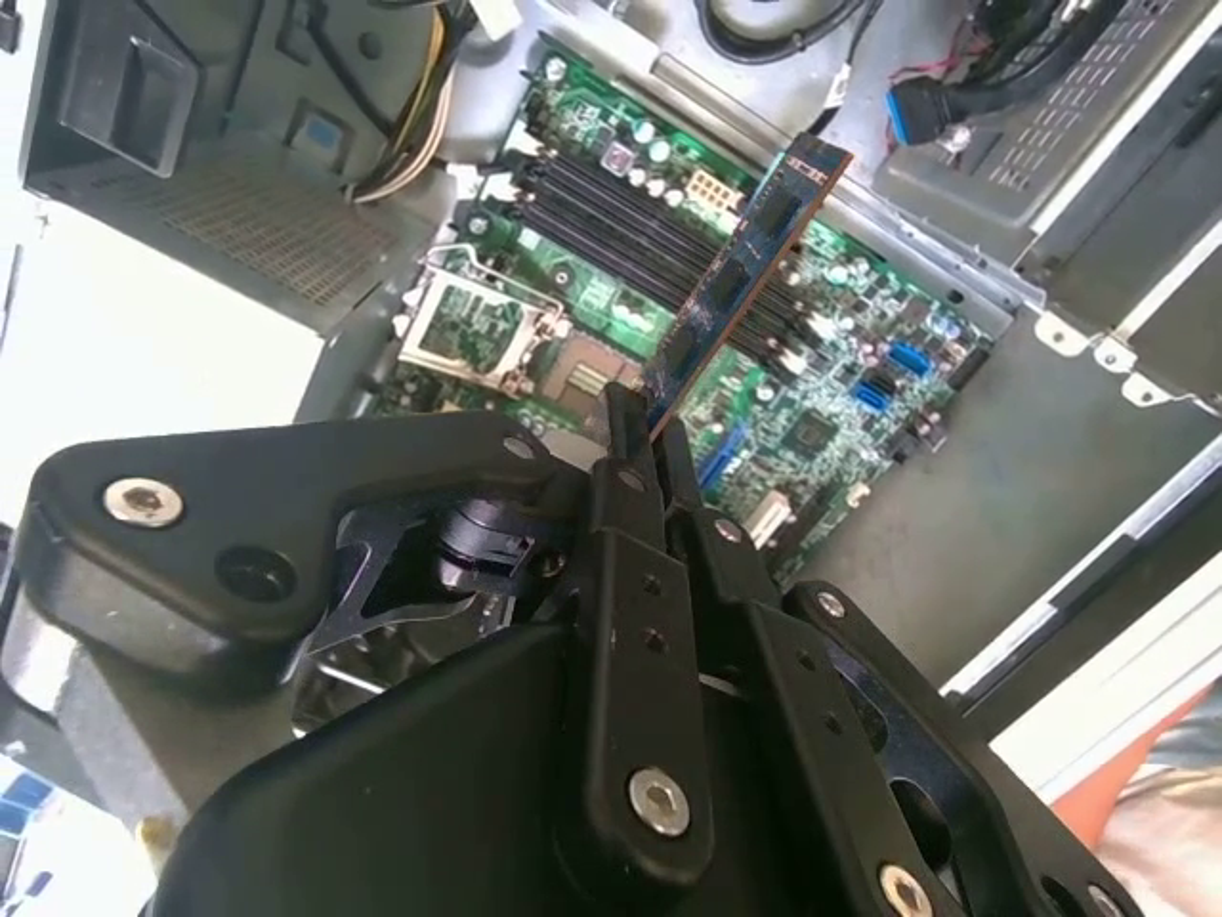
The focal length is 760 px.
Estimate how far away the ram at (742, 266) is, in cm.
13.9
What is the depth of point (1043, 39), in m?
0.247
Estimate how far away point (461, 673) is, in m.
0.075
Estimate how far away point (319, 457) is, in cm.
8.8
